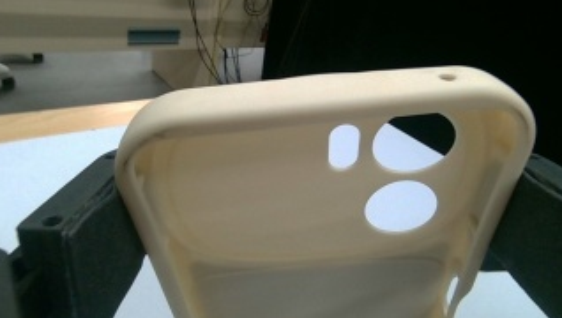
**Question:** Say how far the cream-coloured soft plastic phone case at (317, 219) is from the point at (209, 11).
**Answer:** Approx. 163.4 cm

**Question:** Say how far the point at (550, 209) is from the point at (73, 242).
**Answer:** Approx. 8.7 cm

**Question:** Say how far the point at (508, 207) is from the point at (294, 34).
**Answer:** Approx. 148.9 cm

